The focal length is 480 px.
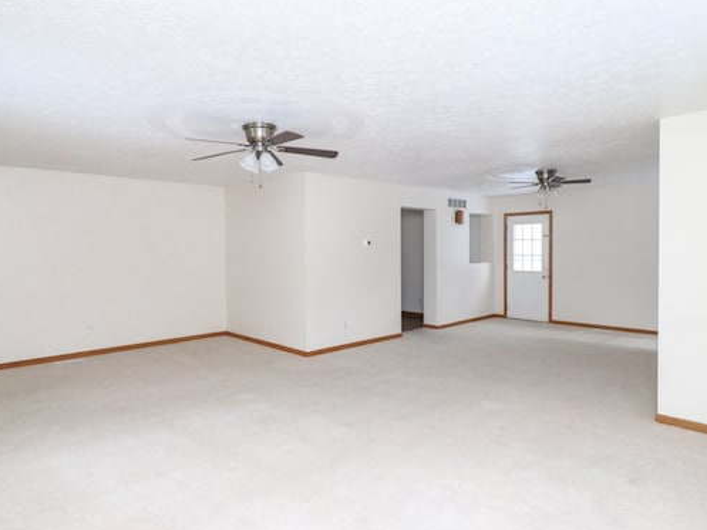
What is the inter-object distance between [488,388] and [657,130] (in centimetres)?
264

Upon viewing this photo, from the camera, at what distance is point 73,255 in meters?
5.93

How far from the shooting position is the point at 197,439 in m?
3.39

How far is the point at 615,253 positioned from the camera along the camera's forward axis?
7.52 metres

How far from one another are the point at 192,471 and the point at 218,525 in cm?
66

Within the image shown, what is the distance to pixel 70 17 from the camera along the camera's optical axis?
1.96m

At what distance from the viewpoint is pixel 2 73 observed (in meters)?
2.58

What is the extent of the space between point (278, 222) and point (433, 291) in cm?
290

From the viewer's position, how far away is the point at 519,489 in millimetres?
2637

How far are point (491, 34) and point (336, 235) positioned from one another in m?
4.13

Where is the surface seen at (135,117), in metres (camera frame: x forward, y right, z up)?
(3.39, -1.53, 1.04)

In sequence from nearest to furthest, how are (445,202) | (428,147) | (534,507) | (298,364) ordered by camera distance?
(534,507) → (428,147) → (298,364) → (445,202)

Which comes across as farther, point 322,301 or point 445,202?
point 445,202

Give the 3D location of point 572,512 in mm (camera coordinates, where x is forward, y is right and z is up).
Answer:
(2403, 1111, -1255)

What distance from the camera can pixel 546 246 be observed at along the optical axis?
8.27 m

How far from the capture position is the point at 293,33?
212 centimetres

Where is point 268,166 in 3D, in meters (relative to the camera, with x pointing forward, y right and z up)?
(3.59, -0.64, 0.73)

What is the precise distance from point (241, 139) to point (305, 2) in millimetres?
2321

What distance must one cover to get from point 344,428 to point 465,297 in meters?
5.15

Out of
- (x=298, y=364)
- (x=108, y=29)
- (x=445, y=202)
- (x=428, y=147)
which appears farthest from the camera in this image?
(x=445, y=202)

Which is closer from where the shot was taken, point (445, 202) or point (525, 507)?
point (525, 507)

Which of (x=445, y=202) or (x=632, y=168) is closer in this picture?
(x=632, y=168)

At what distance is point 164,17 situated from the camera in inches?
77.3
